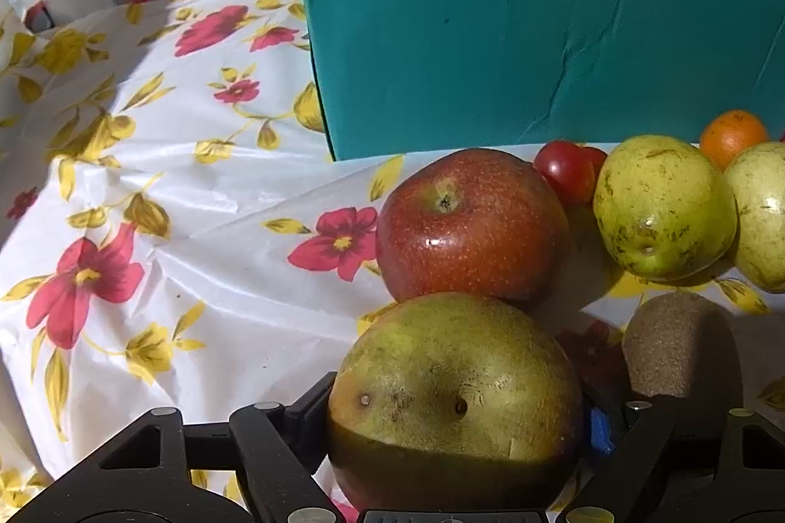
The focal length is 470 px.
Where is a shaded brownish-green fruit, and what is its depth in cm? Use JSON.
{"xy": [457, 402], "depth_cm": 10.1}
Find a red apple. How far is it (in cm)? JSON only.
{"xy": [475, 224], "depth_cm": 14.0}
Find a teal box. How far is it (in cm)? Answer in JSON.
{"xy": [471, 10], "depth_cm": 16.1}
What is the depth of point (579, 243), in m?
0.194
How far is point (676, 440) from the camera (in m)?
0.084
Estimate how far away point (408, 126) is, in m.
0.207
